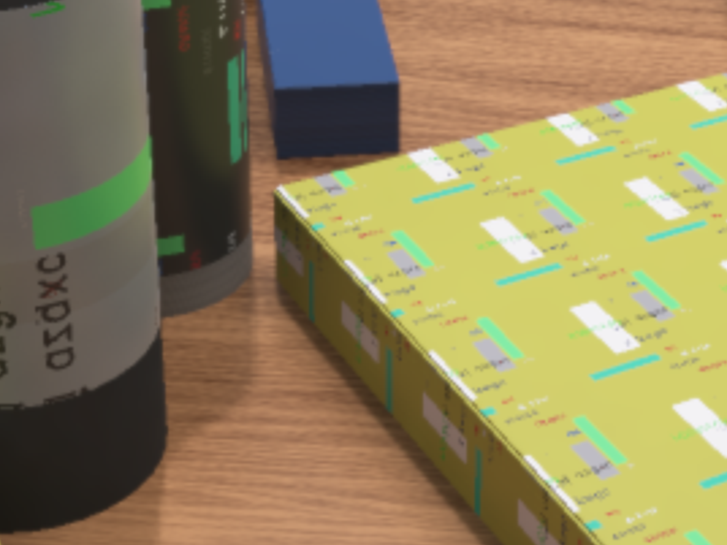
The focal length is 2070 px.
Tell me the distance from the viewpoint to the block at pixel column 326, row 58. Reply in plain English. Approximately 71.8cm.
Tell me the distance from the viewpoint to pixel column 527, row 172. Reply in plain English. I'd say 64.3cm.
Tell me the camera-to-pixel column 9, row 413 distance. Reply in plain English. Roughly 53.2cm.
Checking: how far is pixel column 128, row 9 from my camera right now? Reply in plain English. 50.1cm or so.
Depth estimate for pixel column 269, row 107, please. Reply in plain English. I'd say 73.8cm.
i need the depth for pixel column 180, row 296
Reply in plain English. The camera is 63.4cm from pixel column 180, row 296.
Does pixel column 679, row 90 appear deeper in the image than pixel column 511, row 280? yes
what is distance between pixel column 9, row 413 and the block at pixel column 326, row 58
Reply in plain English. Approximately 22.9cm.
